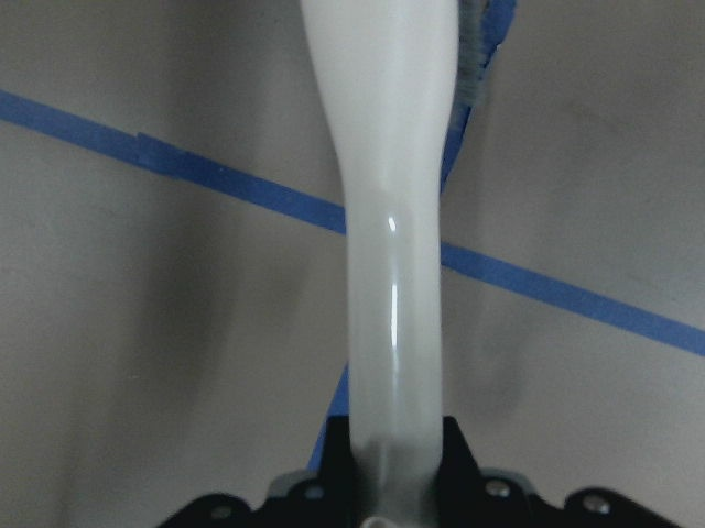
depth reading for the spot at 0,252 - 18.7 cm.
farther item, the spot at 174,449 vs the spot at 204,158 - The spot at 174,449.
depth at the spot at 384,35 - 11.3 cm.
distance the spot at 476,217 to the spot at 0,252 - 17.5 cm.
